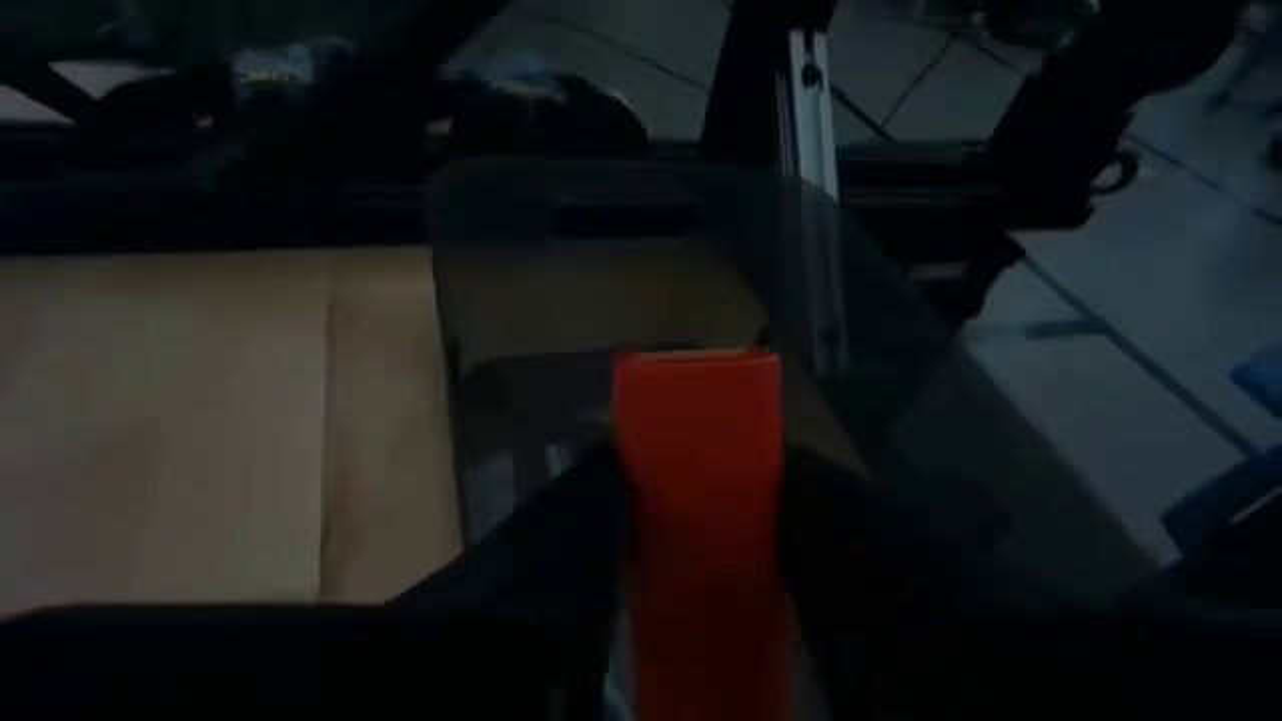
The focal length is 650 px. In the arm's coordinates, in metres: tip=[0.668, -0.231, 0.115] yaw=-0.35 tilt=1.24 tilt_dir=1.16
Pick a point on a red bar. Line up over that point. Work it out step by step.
Red bar: at (698, 461)
Spot straight below the gripper: (705, 479)
Gap right in the picture ≈ -0.005 m
Gap up in the picture ≈ -0.009 m (measured parallel to the ground, though from here the point appears above the landing spot)
Picture right, in the arm's axes = (cos(yaw), sin(yaw)) = (cos(-0.35), sin(-0.35)) = (0.939, -0.343)
Picture up, in the arm's axes = (-sin(yaw), cos(yaw)) = (0.343, 0.939)
Move = gap right × picture right + gap up × picture up = -0.005 × (0.939, -0.343) + (-0.009) × (0.343, 0.939) = (-0.008, -0.007) m
New position = tip + move = (0.668, -0.231) + (-0.008, -0.007) = (0.660, -0.238) m
Length of the move = √((-0.008)² + (-0.007)²) = 0.011 m
Lined up already (within 0.02 m)? 0.011 < 0.02, so yes
